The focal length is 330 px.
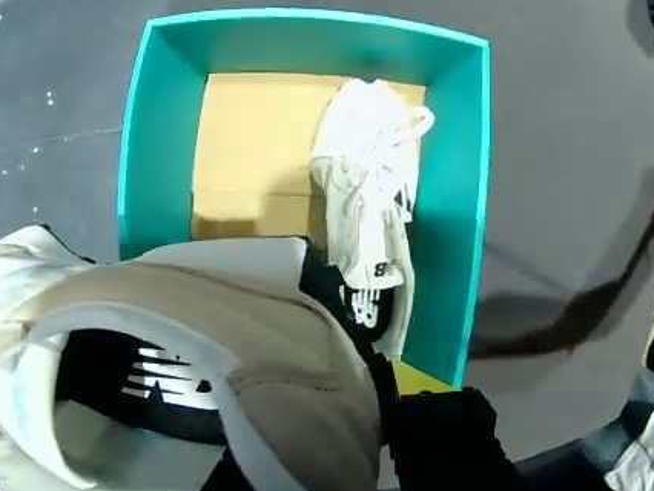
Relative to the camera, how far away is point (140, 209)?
0.823 feet

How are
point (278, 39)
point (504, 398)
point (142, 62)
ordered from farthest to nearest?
point (504, 398) → point (278, 39) → point (142, 62)

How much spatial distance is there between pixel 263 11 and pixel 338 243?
0.209 m

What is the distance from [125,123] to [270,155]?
17.4 cm

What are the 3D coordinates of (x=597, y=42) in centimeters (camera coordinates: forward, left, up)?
(34.2, -46.9, 37.7)

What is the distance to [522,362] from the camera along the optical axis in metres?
0.424

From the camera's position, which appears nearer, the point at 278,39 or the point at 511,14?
the point at 278,39

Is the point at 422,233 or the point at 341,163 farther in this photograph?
the point at 422,233

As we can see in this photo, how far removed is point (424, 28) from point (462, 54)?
0.178 feet

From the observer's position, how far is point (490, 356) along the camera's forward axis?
417 millimetres

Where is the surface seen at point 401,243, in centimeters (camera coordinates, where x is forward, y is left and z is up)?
(28.1, -6.5, 0.2)

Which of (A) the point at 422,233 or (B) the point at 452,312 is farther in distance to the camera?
(A) the point at 422,233

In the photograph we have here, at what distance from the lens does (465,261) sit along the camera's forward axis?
255 mm

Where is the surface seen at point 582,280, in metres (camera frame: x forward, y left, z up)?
(0.408, -0.412, -0.059)

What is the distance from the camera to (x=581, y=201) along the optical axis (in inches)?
15.24

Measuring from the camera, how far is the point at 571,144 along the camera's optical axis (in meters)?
0.373

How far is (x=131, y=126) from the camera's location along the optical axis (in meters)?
0.218

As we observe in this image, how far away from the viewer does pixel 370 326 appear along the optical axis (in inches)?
13.44

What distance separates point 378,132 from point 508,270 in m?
0.273

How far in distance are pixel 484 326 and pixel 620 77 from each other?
1.775 ft

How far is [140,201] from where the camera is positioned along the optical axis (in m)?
0.250

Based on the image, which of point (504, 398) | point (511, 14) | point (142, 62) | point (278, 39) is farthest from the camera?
point (504, 398)

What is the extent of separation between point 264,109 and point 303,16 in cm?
14.6
